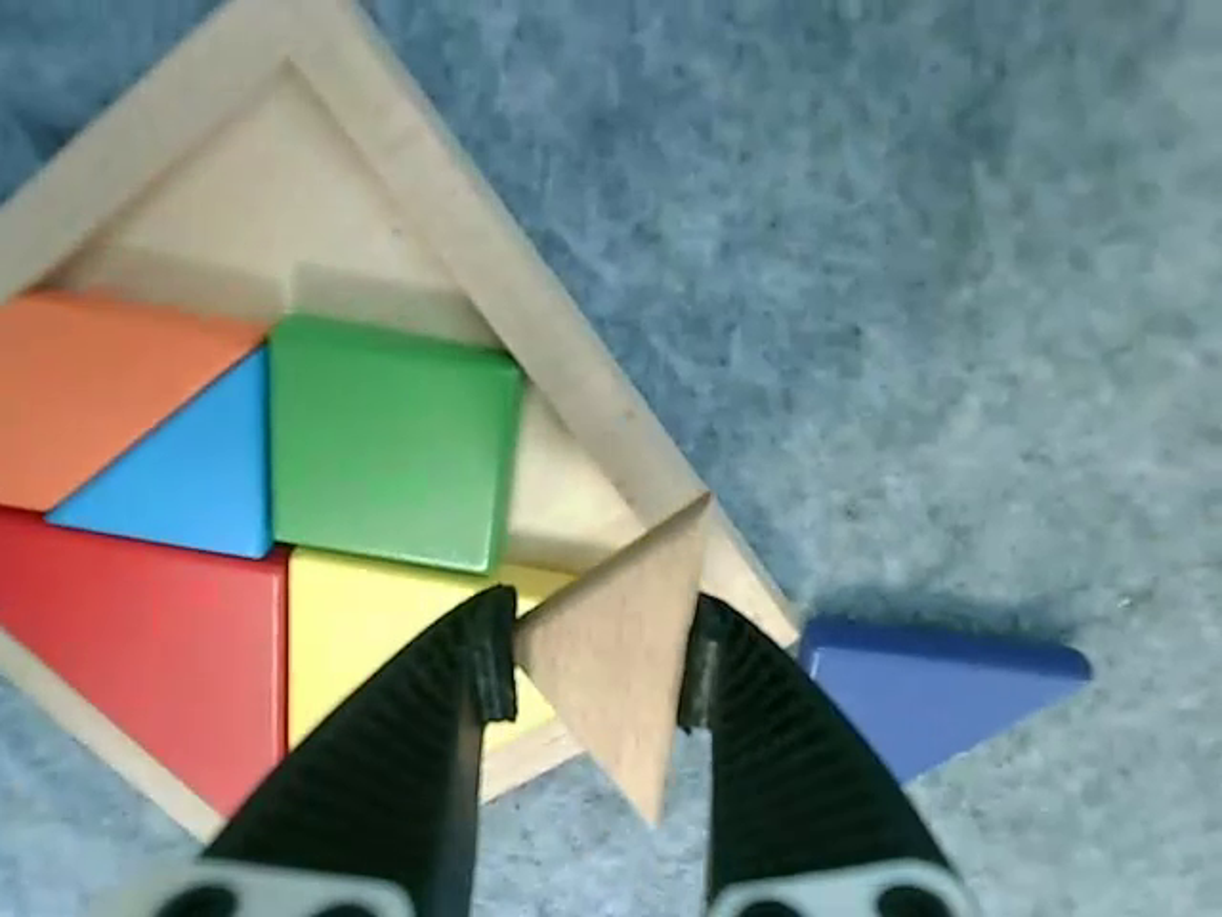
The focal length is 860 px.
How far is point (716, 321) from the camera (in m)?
0.129
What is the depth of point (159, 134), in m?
0.113
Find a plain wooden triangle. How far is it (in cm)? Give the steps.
Pixel: (623, 640)
Endpoints: (517, 632), (684, 660)
Apparent span = sqrt((684 - 517)^2 + (660 - 632)^2) = 169 px
True span: about 2.2 cm
Distance = focal length * true span / apparent span = 860 * 2.2 / 169 = 11.2 cm
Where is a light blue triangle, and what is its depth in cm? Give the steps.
Pixel: (184, 482)
Endpoints: (153, 430), (252, 556)
Apparent span = sqrt((252 - 153)^2 + (556 - 430)^2) = 160 px
True span: about 2.4 cm
Distance = focal length * true span / apparent span = 860 * 2.4 / 160 = 12.9 cm
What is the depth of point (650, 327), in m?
0.130
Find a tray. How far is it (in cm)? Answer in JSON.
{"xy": [443, 226], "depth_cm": 11.7}
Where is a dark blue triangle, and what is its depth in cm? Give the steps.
Pixel: (940, 686)
Endpoints: (935, 764), (948, 627)
Apparent span = sqrt((948 - 935)^2 + (764 - 627)^2) = 138 px
True span: about 2.5 cm
Distance = focal length * true span / apparent span = 860 * 2.5 / 138 = 15.6 cm
